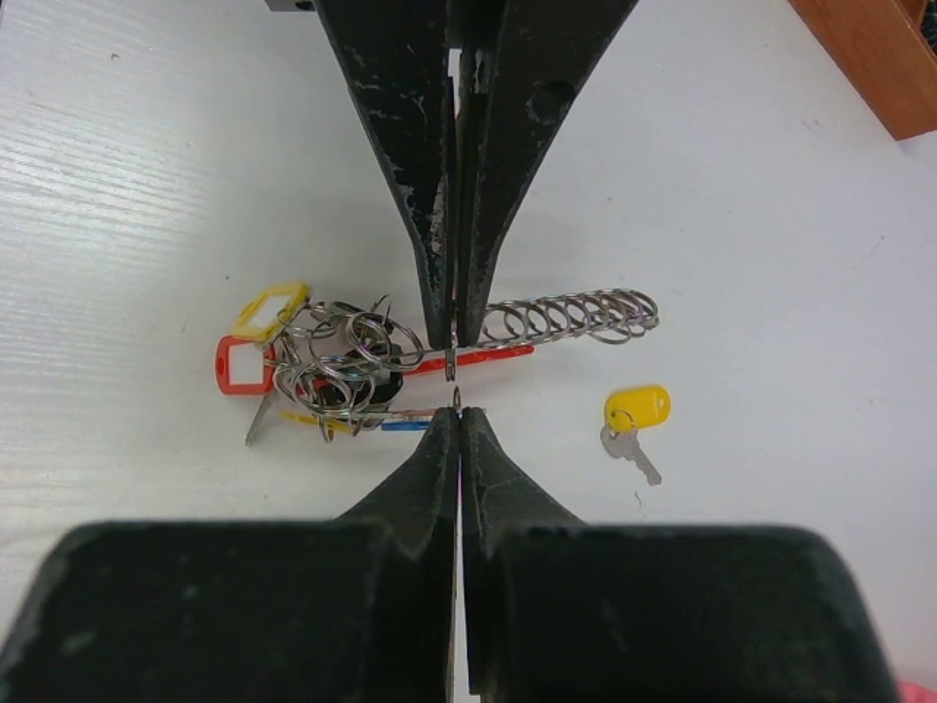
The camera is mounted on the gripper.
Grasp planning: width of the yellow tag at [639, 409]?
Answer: 2.1 centimetres
